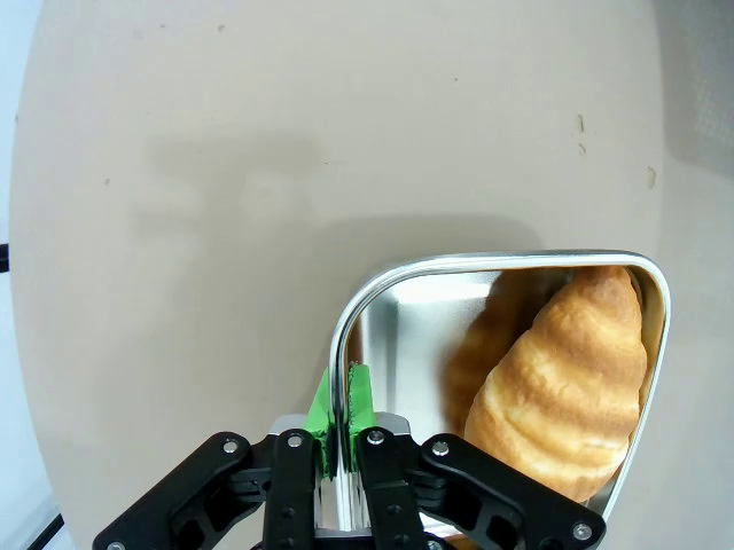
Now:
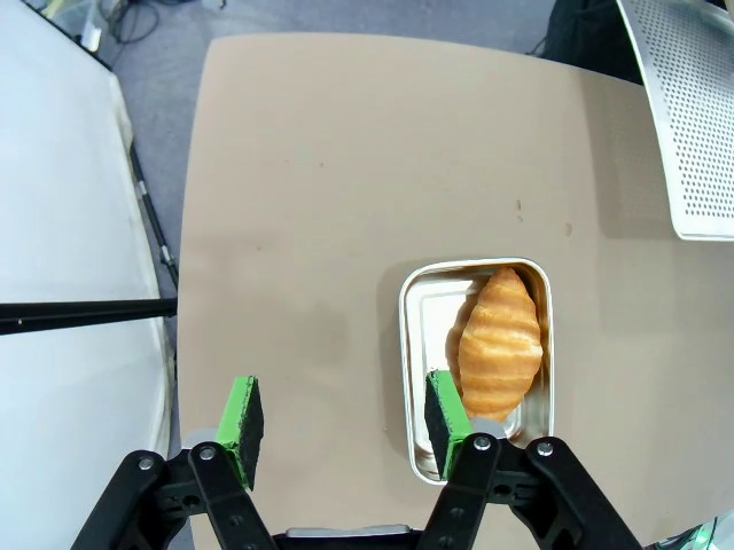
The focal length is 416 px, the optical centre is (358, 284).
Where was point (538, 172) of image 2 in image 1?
[612, 74]
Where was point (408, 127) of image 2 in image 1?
out of view
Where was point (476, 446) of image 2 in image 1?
on the gripper
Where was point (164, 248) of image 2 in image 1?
hidden
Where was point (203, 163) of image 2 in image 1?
[44, 47]
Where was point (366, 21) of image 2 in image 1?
out of view
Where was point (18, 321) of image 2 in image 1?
out of view
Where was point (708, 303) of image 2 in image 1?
out of view
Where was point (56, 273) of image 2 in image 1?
out of view
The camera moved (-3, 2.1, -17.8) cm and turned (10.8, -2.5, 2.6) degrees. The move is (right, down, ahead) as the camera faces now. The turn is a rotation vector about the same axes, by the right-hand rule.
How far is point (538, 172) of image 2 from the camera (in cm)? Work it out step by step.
In image 1: (612, 74)
Lens distortion: too large to triangulate
Depth by eye: about 37.5 cm
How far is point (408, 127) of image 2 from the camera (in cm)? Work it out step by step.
In image 1: out of view, so can't triangulate
Depth by eye: about 37.3 cm
